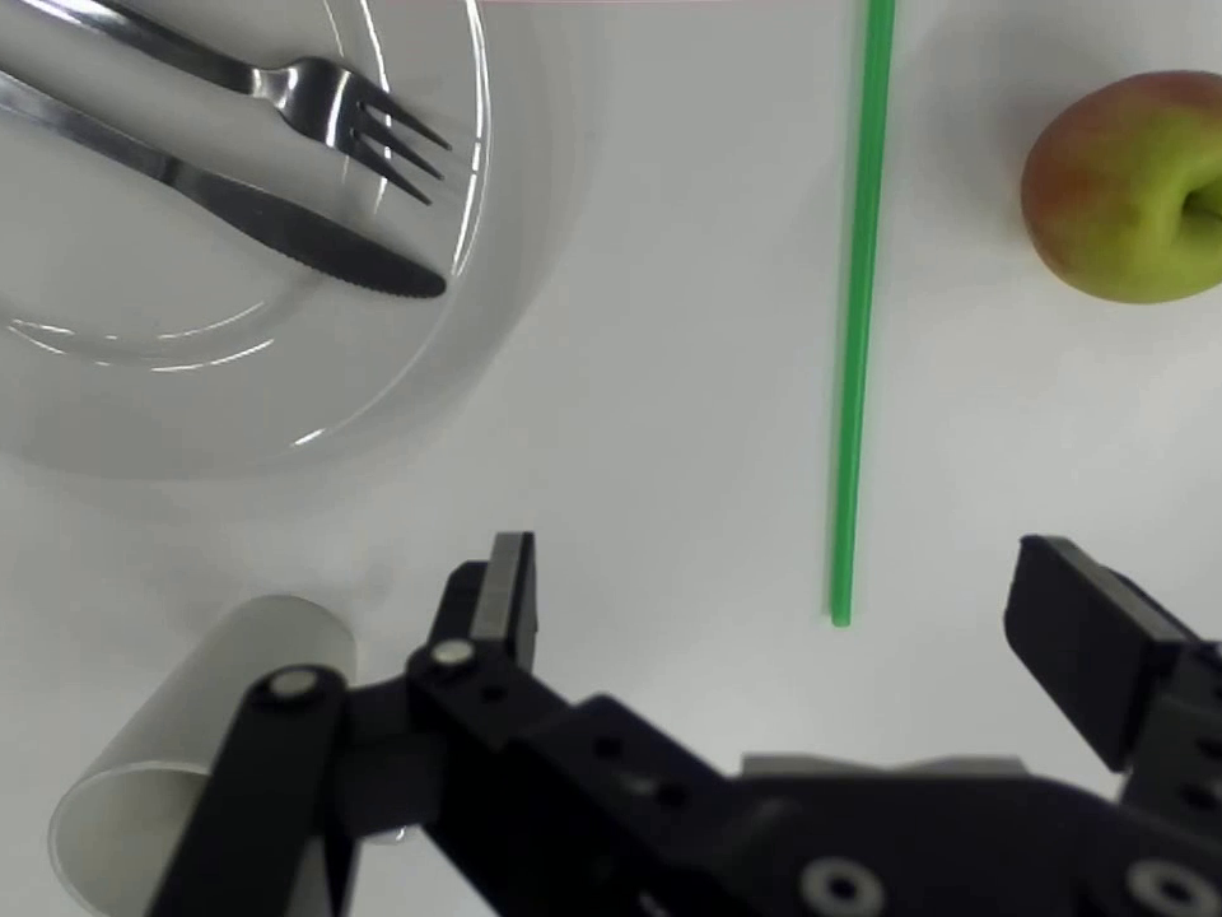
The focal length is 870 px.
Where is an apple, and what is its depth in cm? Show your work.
Position in the image: (1157, 191)
Endpoints: (1114, 82), (1203, 292)
Size in the image = √((1203 − 1114)² + (292 − 82)²) = 228 px
True size ≈ 6.6 cm
Distance = focal length × true size ÷ size in the image = 870 × 6.6 ÷ 228 = 25.2 cm
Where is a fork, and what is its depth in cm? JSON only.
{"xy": [317, 102], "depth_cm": 26.5}
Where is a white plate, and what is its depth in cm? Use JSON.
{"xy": [115, 438], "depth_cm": 31.2}
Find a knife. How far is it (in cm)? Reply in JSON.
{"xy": [304, 236], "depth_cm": 27.8}
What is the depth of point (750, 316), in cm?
31.7
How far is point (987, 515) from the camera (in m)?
0.355
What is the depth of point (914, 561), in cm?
36.4
